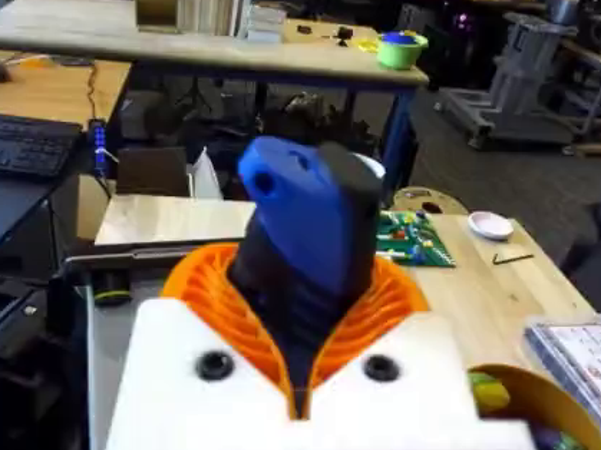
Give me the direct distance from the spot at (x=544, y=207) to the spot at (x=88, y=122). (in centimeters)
About 268.6 cm, straight-line.
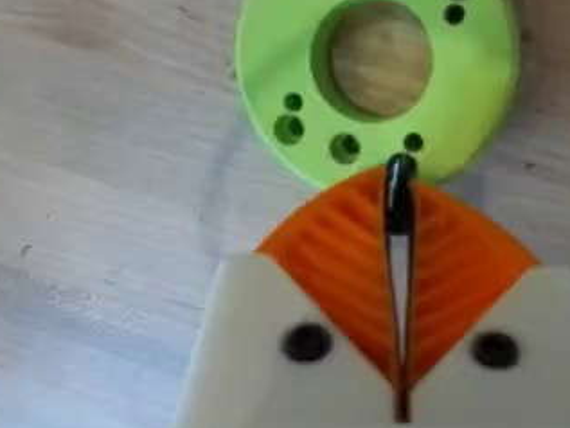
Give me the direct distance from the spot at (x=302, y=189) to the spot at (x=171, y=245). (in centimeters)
About 5.6 cm, straight-line.
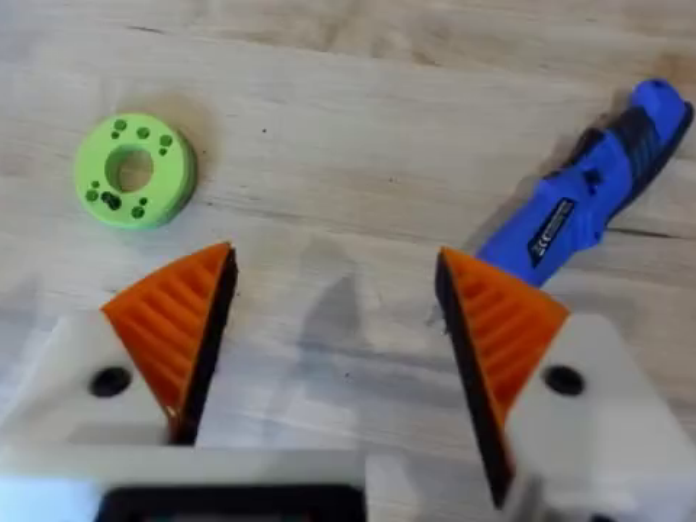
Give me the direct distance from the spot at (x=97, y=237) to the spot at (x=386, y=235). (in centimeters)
About 22.3 cm, straight-line.
